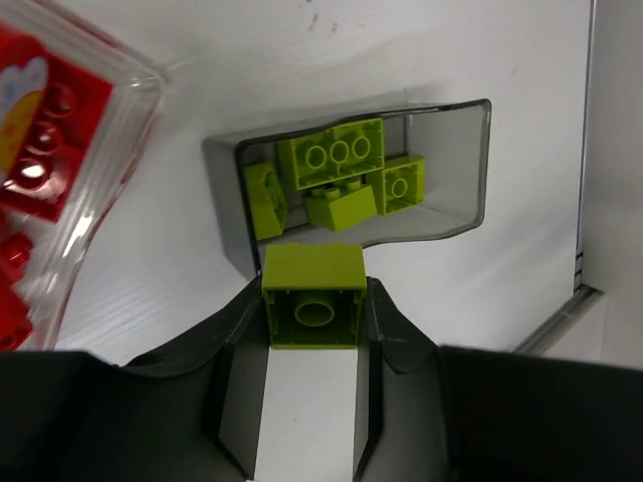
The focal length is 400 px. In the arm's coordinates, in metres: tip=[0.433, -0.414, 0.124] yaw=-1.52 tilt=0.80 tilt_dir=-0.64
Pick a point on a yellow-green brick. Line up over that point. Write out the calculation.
Yellow-green brick: pixel (313, 266)
Going straight down, the gripper lands at: (261, 260)
Gap right in the picture ≈ -0.005 m (measured in the arm's xy plane; from this camera angle, the point appears right of the landing spot)
Gap up in the picture ≈ 0.014 m
Picture right, in the arm's axes = (cos(yaw), sin(yaw)) = (cos(-1.52), sin(-1.52)) = (0.051, -0.999)
Picture up, in the arm's axes = (-sin(yaw), cos(yaw)) = (0.999, 0.051)
Move = gap right * picture right + gap up * picture up = -0.005 * (0.051, -0.999) + 0.014 * (0.999, 0.051) = (0.014, 0.006) m
New position = tip + move = (0.433, -0.414) + (0.014, 0.006) = (0.447, -0.408) m
Length of the move = sqrt(0.014^2 + 0.006^2) = 0.015 m
Lined up before moving (within 0.02 m)? 0.015 < 0.02, so yes
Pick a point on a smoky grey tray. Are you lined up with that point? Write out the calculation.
Smoky grey tray: pixel (480, 166)
Going straight down, the gripper lands at: (261, 260)
Gap right in the picture ≈ 0.150 m
Gap up in the picture ≈ 0.034 m
Picture right, in the arm's axes = (cos(yaw), sin(yaw)) = (cos(-1.52), sin(-1.52)) = (0.051, -0.999)
Picture up, in the arm's axes = (-sin(yaw), cos(yaw)) = (0.999, 0.051)
Move = gap right * picture right + gap up * picture up = 0.150 * (0.051, -0.999) + 0.034 * (0.999, 0.051) = (0.042, -0.148) m
New position = tip + move = (0.433, -0.414) + (0.042, -0.148) = (0.475, -0.562) m
Length of the move = sqrt(0.042^2 + (-0.148)^2) = 0.154 m
Lined up (within 0.02 m)? 0.154 >= 0.02, so no
